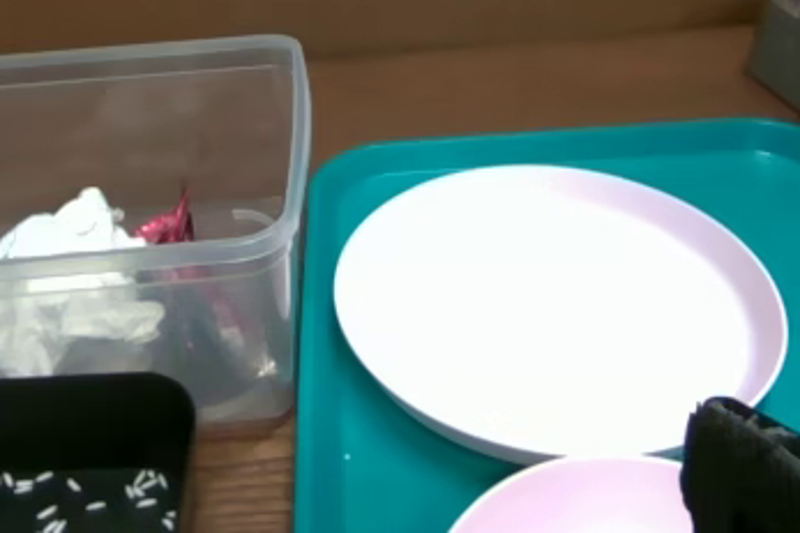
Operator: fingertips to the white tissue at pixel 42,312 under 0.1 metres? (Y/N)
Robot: N
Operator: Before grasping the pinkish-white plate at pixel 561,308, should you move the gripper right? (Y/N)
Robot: Y
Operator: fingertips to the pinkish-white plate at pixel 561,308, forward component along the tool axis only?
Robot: Approximately 20.4 centimetres.
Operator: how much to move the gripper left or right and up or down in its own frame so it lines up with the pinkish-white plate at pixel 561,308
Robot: Right by 10.5 centimetres / down by 13.5 centimetres.
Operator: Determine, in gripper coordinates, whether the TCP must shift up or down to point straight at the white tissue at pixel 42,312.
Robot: Down.
